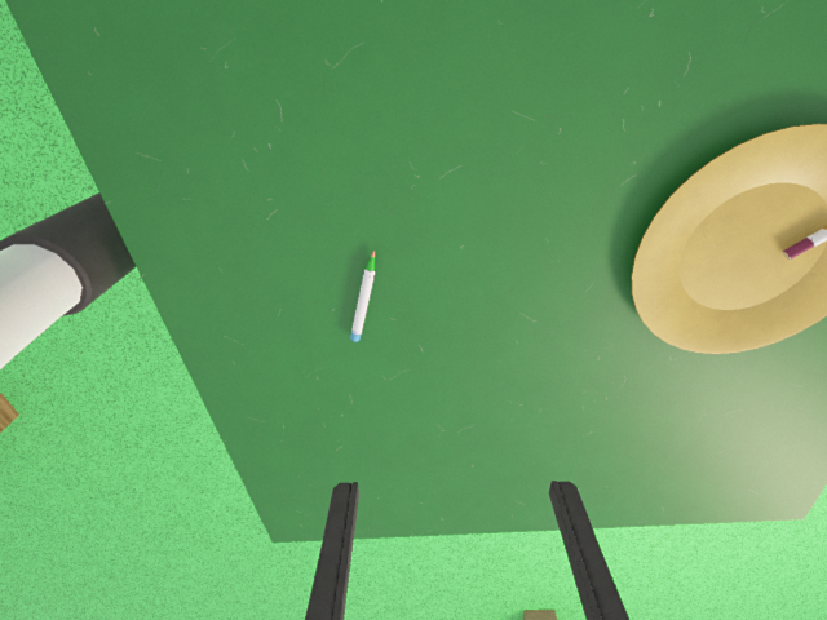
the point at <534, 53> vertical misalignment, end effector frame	up: 4.1 inches
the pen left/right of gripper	left
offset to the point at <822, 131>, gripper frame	right: 12.4 inches, up: 2.0 inches, forward: 11.4 inches
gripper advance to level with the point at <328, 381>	12.3 inches
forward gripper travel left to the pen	11.9 inches
